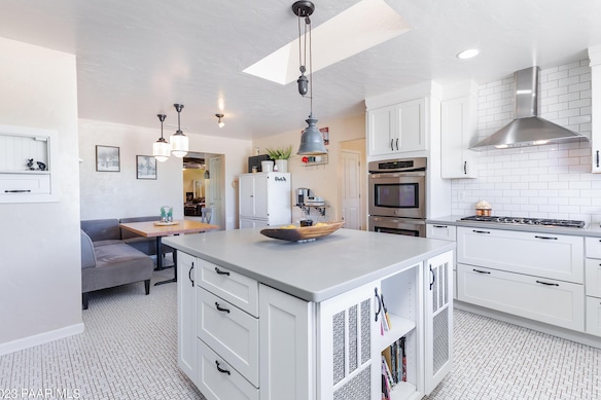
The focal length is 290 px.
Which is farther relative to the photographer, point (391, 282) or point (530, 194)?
point (530, 194)

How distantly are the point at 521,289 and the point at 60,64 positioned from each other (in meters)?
4.40

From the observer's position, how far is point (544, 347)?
7.44 feet

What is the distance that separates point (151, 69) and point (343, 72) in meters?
1.83

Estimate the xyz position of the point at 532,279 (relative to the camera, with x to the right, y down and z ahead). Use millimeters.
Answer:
(2006, 682, 2459)

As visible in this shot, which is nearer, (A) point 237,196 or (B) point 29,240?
(B) point 29,240

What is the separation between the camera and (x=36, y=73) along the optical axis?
238 centimetres

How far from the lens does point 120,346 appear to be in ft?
7.89

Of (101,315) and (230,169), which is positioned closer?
(101,315)

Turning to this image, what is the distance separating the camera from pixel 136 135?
5.43 meters

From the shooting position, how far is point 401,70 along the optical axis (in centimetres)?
280

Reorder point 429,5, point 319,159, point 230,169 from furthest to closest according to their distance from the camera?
point 230,169 > point 319,159 > point 429,5

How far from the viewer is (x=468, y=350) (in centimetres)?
223

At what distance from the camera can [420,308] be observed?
60.8 inches

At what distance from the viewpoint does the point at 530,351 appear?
2.21 m

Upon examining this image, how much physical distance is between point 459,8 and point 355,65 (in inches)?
39.5

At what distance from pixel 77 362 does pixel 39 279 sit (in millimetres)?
782

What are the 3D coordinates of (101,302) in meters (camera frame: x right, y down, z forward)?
(-2.20, 1.14, 3.32)

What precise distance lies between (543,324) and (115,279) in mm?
4212

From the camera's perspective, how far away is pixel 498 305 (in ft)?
8.69

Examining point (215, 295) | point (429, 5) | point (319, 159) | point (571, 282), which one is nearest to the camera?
point (215, 295)

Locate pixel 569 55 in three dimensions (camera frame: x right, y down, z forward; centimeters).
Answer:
(235, -127, 244)

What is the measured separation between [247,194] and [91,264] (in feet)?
10.8
